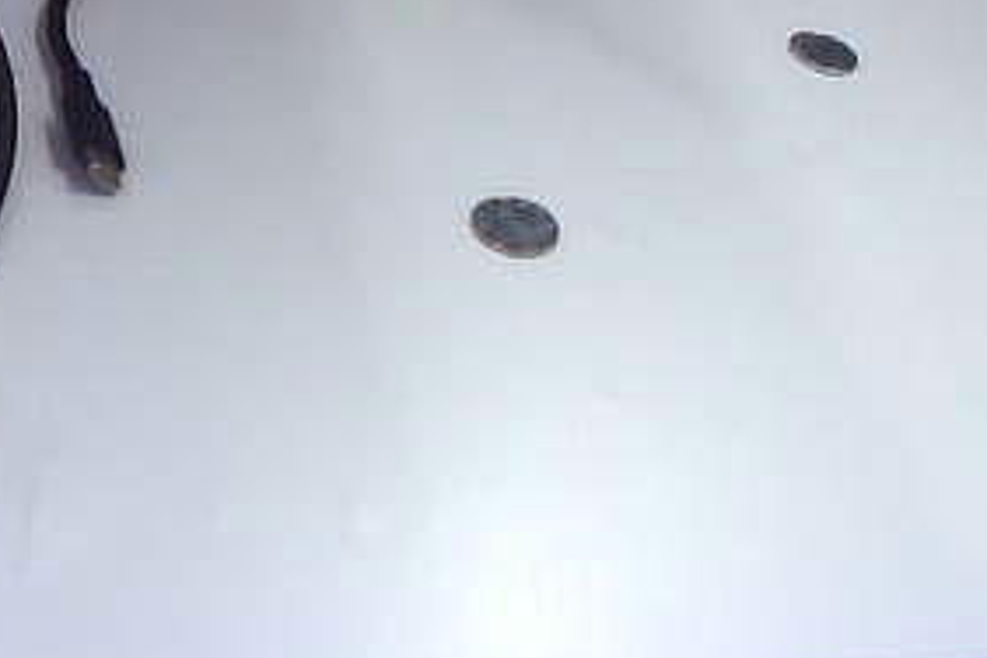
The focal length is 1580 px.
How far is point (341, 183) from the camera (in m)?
0.331
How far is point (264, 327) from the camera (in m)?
0.294
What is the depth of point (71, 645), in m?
0.237
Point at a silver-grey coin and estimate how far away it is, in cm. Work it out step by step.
Location: (519, 225)
Endpoints: (470, 229), (561, 229)
Apparent size = 561 − 470 = 91 px
Physical size ≈ 2.0 cm
Distance = focal length × physical size / apparent size = 1580 × 2.0 / 91 = 34.7 cm
